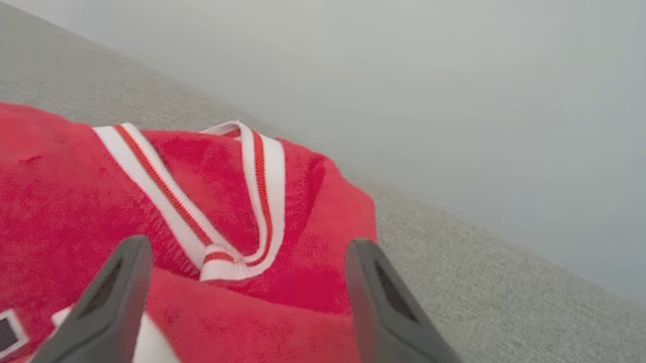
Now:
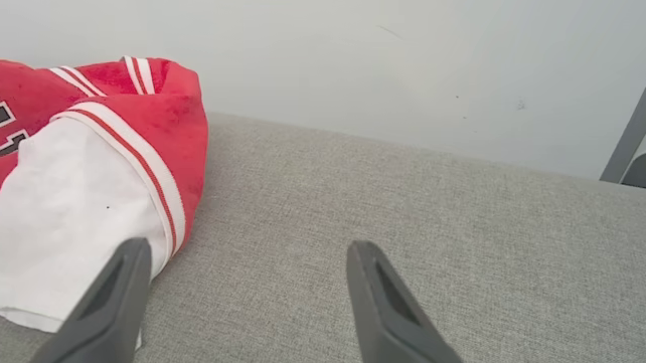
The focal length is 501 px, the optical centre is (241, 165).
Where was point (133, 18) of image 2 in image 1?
[189, 3]
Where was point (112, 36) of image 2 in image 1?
[157, 19]
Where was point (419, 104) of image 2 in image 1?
[579, 221]
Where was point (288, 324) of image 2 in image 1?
out of view
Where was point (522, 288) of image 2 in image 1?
out of view
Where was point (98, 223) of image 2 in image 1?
out of view
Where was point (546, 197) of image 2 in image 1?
out of view
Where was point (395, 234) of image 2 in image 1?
out of view
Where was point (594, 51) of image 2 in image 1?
out of view
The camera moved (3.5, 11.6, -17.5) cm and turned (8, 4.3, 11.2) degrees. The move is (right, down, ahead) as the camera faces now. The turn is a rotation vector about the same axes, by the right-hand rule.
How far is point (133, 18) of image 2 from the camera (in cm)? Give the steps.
Match in image 1: (189, 3)
Lens distortion: small
With the camera's turn undone = (189, 3) rotated by (-8, -4.3, -11.2) degrees = (130, 92)
Shift in y = 92 - 18 = 74 px
Pixels from centre = 92 - 165 = -73 px
Depth = (focal length * move down - pixels from centre * move ahead) / shift = (501 * 11.6 - (-73) * (-17.5)) / 74 = (5811.6 - 1277.5) / 74 = 4534.1 / 74 = 61.3 cm
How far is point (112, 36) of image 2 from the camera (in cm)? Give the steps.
Match in image 1: (157, 19)
Lens distortion: small
With the camera's turn undone = (157, 19) rotated by (-8, -4.3, -11.2) degrees = (101, 112)
Shift in y = 112 - 36 = 76 px
Pixels from centre = 112 - 165 = -53 px
Depth = (focal length * move down - pixels from centre * move ahead) / shift = (501 * 11.6 - (-53) * (-17.5)) / 76 = (5811.6 - 927.5) / 76 = 4884.1 / 76 = 64.3 cm
